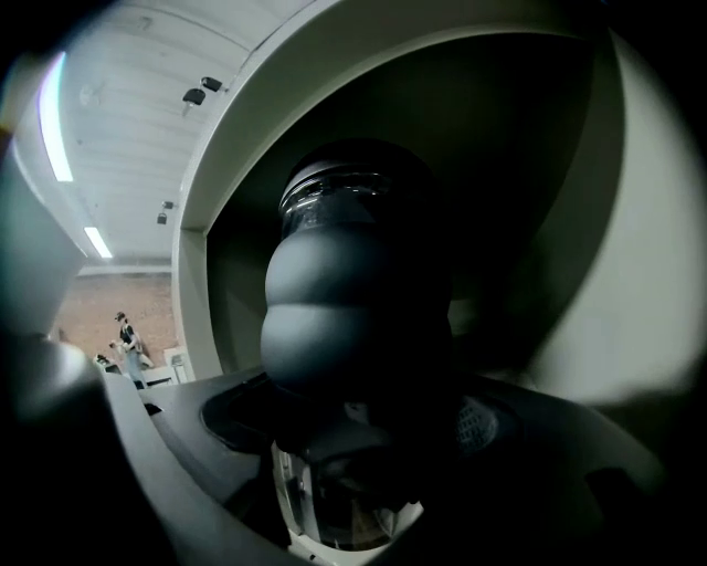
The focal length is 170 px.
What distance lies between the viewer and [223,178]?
7.6 cm

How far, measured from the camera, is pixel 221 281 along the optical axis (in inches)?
5.17

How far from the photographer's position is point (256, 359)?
0.15 m

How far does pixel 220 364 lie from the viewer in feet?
0.38

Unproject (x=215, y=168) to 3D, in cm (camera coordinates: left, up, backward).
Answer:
(8.2, 6.7, -6.9)

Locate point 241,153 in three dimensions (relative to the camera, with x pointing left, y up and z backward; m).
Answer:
(0.060, 0.069, -0.064)

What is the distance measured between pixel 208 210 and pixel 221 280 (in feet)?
0.21

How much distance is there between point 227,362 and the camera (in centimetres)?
12.2

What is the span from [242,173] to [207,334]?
0.13 meters

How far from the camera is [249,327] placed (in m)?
0.15

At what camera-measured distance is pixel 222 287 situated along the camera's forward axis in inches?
5.18

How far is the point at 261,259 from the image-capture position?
16.3cm

